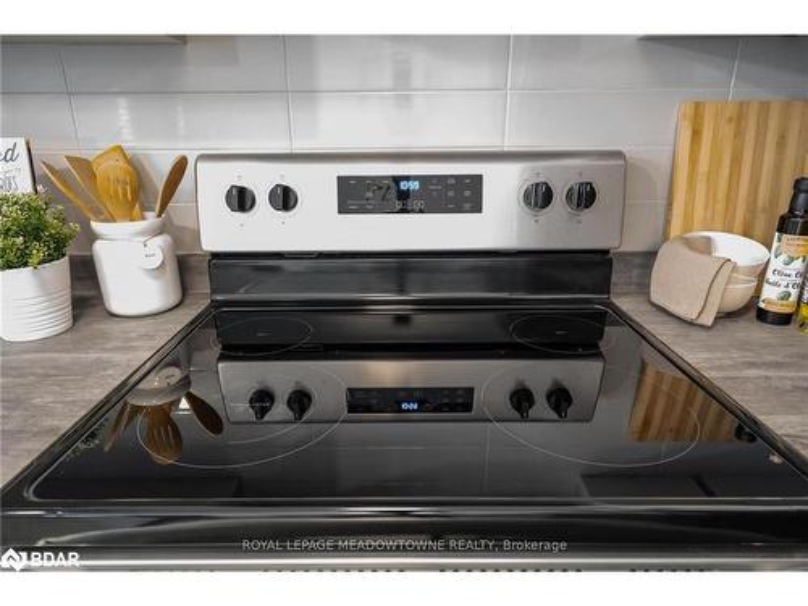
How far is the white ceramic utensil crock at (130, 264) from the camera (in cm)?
90.7
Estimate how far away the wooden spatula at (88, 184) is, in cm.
94.8
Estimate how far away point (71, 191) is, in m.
0.908
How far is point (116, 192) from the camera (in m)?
0.936
